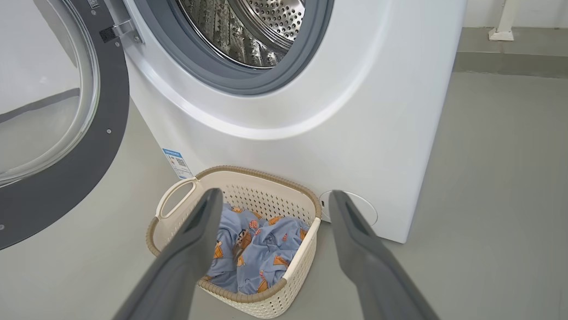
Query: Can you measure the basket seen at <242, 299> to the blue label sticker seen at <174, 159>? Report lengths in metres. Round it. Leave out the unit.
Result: 0.42
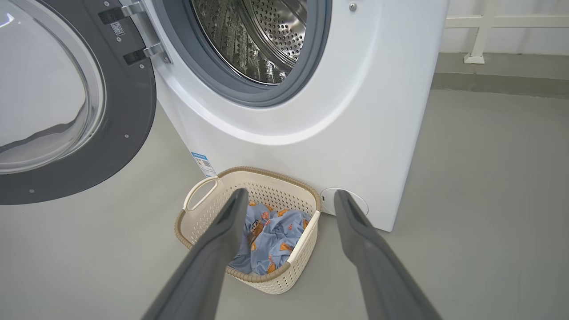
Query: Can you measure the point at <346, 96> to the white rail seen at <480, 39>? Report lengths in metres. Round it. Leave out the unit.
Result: 0.88
